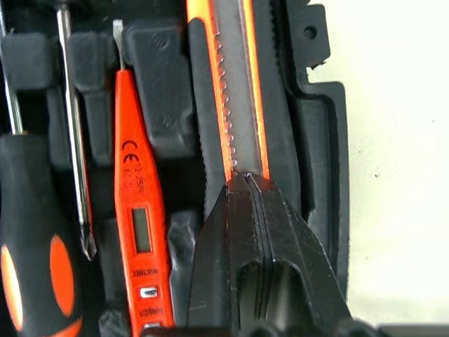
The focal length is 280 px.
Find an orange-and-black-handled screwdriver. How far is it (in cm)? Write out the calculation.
Pixel: (139, 203)
Edges: (114, 179), (157, 174)
Span in pixels = √((157 - 114)² + (179 - 174)²) = 43 px
Actual span ≈ 1.5 cm
Distance = focal length · actual span / span in pixels = 280 · 1.5 / 43 = 9.8 cm
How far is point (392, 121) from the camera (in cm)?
12.2
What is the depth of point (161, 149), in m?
0.10
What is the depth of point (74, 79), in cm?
9.8
